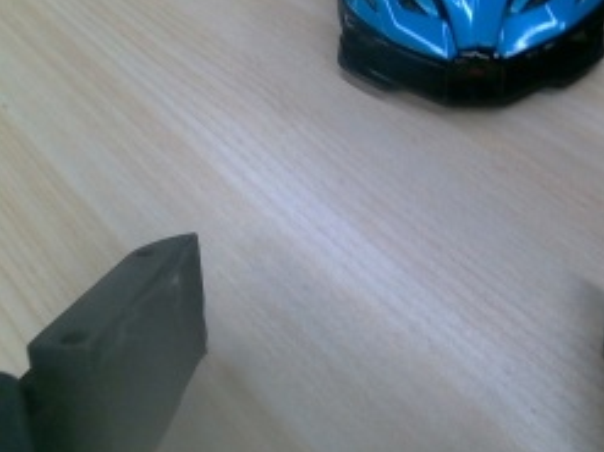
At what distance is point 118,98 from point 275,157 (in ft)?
0.17

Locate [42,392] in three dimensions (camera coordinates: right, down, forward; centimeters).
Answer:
(-3.0, 1.9, 6.5)

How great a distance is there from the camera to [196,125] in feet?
0.46

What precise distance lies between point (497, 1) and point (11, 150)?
0.13m

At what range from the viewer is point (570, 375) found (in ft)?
0.31

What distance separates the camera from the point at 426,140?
0.415ft

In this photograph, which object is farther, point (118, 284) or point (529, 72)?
point (529, 72)

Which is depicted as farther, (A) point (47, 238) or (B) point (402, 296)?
(A) point (47, 238)

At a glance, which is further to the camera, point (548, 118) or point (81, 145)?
point (81, 145)

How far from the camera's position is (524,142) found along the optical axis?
12.1cm

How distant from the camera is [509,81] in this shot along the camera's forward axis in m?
0.12

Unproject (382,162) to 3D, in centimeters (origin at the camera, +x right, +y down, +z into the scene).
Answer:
(1.9, -1.5, 12.6)

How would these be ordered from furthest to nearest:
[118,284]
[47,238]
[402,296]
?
[47,238], [402,296], [118,284]

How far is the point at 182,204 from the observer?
0.428 ft

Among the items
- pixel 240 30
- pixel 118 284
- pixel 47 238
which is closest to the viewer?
pixel 118 284

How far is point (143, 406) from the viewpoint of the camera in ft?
0.25

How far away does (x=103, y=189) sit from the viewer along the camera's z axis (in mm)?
137

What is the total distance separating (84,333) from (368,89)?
9.6 centimetres

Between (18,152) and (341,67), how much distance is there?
0.09m

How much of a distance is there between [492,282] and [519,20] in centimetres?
6.0

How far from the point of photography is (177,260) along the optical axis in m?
0.09

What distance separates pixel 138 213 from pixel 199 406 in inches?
1.95

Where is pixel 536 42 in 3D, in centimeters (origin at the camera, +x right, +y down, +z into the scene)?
(5.3, -4.2, 11.5)
